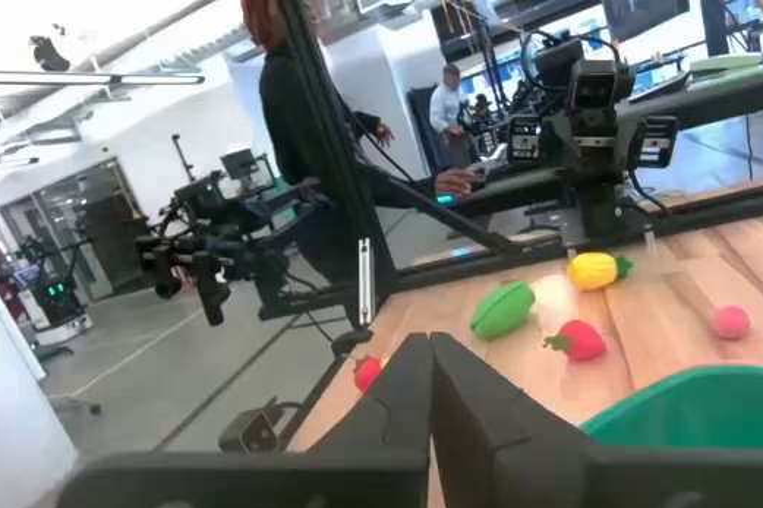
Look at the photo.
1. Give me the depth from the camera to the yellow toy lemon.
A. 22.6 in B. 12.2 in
A
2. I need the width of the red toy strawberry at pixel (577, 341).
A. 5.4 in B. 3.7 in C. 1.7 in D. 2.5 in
C
